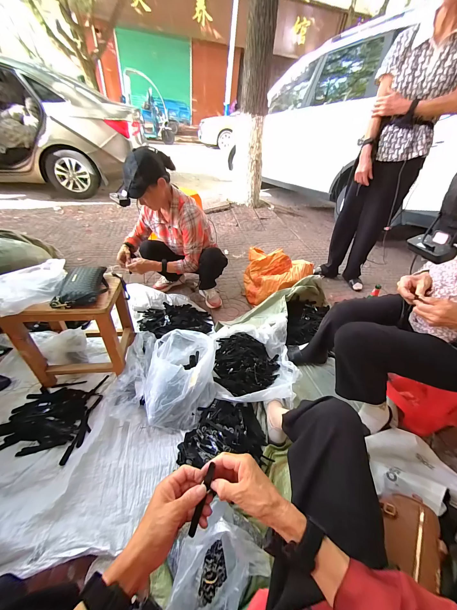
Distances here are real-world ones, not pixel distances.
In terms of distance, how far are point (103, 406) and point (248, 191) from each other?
2.27 m

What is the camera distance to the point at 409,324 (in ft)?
2.38

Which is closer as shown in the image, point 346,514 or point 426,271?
point 346,514

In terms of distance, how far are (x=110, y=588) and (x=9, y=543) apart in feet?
1.73

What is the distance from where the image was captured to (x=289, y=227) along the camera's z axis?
86.92 inches

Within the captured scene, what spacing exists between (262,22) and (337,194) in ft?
4.69

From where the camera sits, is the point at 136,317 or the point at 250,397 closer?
the point at 250,397

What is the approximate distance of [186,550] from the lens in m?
0.46

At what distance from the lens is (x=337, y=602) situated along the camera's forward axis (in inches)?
10.25

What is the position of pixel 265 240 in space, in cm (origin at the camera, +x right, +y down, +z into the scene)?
(31.8, -55.3, 193.4)

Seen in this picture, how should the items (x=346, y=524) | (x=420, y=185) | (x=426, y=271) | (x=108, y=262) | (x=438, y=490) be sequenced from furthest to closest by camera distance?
(x=420, y=185) > (x=108, y=262) > (x=426, y=271) > (x=438, y=490) > (x=346, y=524)

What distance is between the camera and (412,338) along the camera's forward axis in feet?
2.16

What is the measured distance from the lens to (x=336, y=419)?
463 millimetres

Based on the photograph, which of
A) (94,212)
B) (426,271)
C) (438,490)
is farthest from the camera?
(94,212)

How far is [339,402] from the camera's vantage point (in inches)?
19.68

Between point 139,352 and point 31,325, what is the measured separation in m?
0.56

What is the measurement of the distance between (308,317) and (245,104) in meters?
2.06

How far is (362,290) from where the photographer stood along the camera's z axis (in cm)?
153.5

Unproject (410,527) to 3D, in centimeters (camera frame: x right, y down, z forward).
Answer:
(42.1, 51.5, 52.2)

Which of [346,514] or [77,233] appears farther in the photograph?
[77,233]

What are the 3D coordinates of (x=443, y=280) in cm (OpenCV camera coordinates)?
(63.0, -7.1, 66.0)

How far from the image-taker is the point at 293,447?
537 millimetres

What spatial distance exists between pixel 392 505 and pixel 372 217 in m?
1.26
